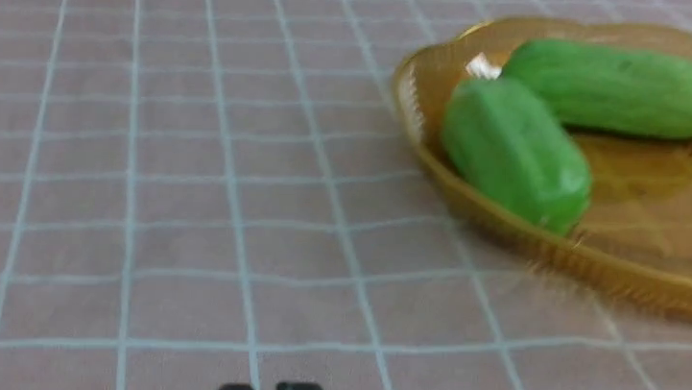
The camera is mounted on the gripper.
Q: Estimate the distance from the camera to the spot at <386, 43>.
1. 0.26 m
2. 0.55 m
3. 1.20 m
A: 2
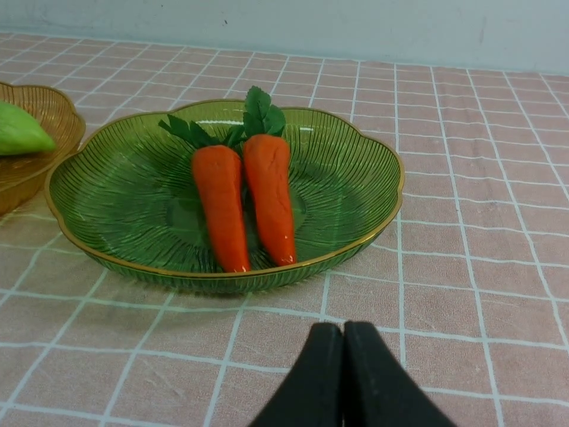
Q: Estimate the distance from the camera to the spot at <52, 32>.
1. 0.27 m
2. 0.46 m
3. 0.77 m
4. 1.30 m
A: 3
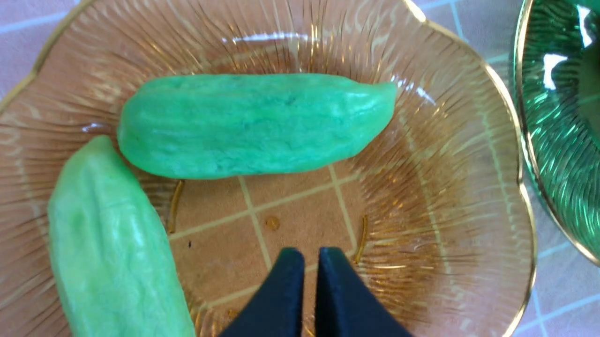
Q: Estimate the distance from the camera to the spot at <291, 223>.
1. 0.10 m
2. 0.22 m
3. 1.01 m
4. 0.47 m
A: 2
